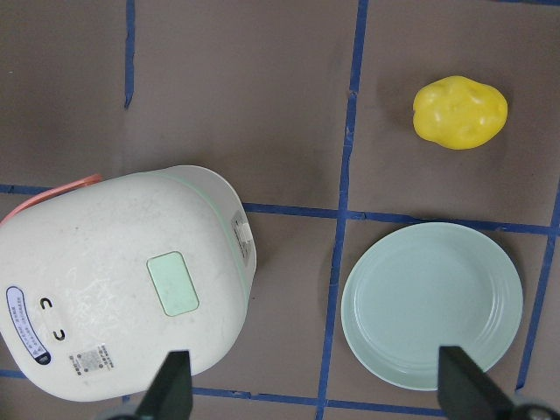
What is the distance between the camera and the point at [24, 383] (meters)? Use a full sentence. The estimated depth of the point at [24, 383] from the camera is 0.520m.
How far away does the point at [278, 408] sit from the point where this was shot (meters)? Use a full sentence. Seen from the camera, the point at [278, 408] lies at a depth of 0.510m.
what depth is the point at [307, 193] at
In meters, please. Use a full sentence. Judging by eye, the point at [307, 193] is 0.458m from the camera.
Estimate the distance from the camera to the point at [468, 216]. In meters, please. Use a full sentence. The camera sees the point at [468, 216] at a depth of 0.455m.
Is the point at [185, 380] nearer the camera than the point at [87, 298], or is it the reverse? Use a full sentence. Of the point at [185, 380] and the point at [87, 298], the shallower in depth is the point at [185, 380].
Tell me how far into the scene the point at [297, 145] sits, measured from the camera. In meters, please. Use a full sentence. The camera is separated from the point at [297, 145] by 0.448m.
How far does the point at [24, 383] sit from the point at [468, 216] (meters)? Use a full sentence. The distance from the point at [468, 216] to the point at [24, 383] is 0.585m.
